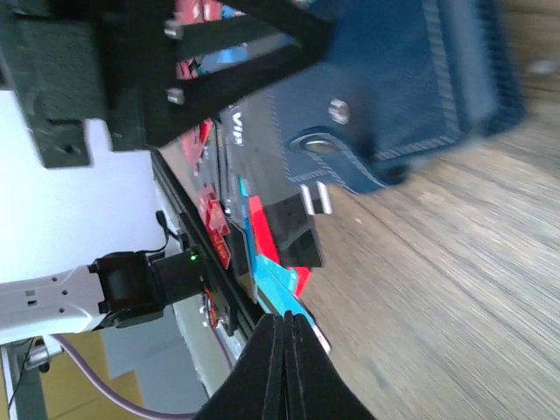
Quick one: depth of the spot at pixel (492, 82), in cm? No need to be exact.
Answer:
Approx. 9 centimetres
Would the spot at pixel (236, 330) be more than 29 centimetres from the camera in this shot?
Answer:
Yep
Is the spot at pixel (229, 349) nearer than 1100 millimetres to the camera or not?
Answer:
Yep
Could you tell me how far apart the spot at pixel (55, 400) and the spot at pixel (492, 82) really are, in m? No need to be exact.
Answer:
Approx. 3.29 metres
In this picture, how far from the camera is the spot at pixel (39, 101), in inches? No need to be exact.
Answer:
Approx. 4 inches
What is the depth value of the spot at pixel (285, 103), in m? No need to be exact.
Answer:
Approx. 0.17 metres
